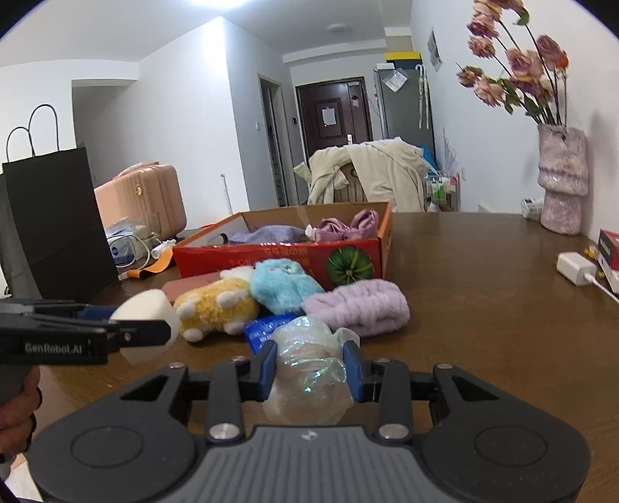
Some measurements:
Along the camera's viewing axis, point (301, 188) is 4.563 meters out.
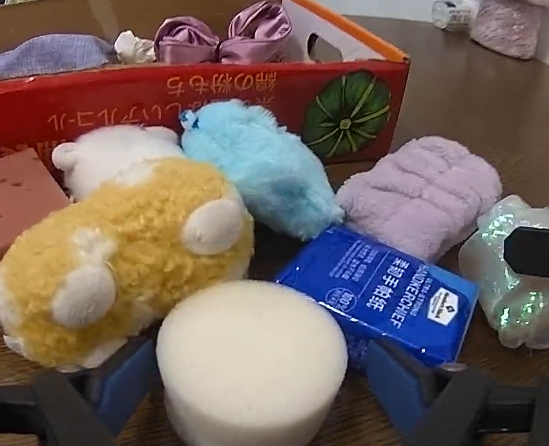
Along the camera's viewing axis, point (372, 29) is 0.642 meters out.
